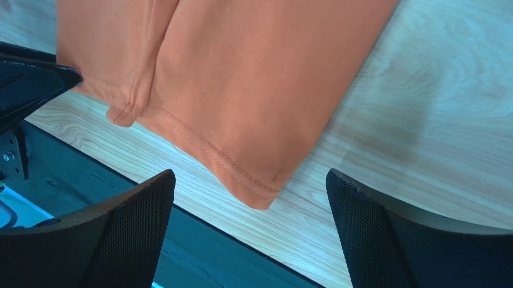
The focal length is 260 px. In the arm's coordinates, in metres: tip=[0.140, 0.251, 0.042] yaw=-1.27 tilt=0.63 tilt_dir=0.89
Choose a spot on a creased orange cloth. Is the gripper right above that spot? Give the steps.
Creased orange cloth: at (227, 71)
Going straight down, the gripper lands at: (265, 157)
Error right in the image: about -0.027 m
Error up in the image: about 0.054 m
Image right, in the arm's axes = (cos(yaw), sin(yaw)) = (cos(-1.27), sin(-1.27)) = (0.296, -0.955)
Image up, in the arm's axes = (-sin(yaw), cos(yaw)) = (0.955, 0.296)
Move = error right * image right + error up * image up = -0.027 * (0.296, -0.955) + 0.054 * (0.955, 0.296) = (0.044, 0.042) m
New position = tip + move = (0.140, 0.251) + (0.044, 0.042) = (0.184, 0.293) m
Distance to move = sqrt(0.044^2 + 0.042^2) = 0.061 m
Lined up (within 0.02 m)? 0.061 >= 0.02, so no
